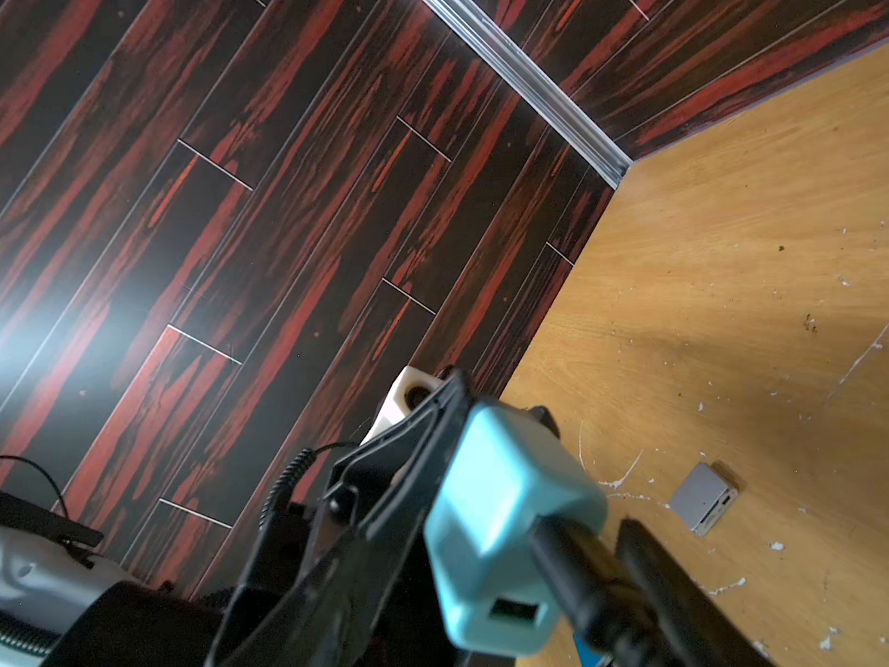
distance camera the teal charger at (x=508, y=508)
Use cm. Number only.
7.5
Aligning with the teal charger at (x=508, y=508). Lateral correction? Vertical correction, in cm? Number only. Use signs: + is right and down.
0.5, -2.4
